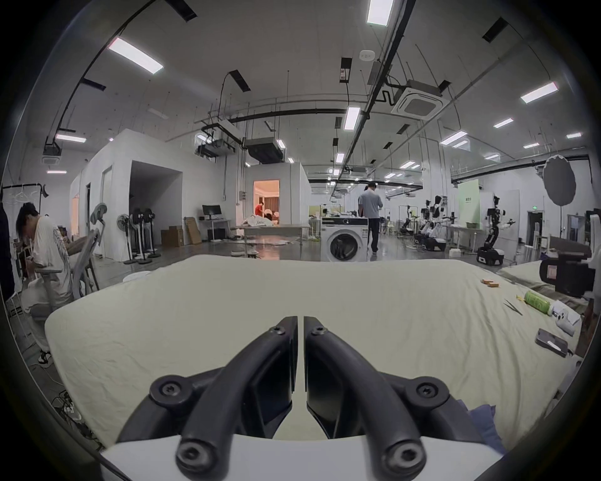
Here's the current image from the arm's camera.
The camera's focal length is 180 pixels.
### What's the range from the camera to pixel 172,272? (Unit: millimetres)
764 mm, roughly.

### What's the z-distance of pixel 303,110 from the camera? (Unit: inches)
Its depth is about 153.7 in.

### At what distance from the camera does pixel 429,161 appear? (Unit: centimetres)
I'd say 539.8 cm.

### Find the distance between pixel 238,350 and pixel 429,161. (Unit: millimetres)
About 8079 mm, straight-line.

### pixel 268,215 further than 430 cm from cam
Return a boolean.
True

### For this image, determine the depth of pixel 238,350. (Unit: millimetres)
Looks like 324 mm.

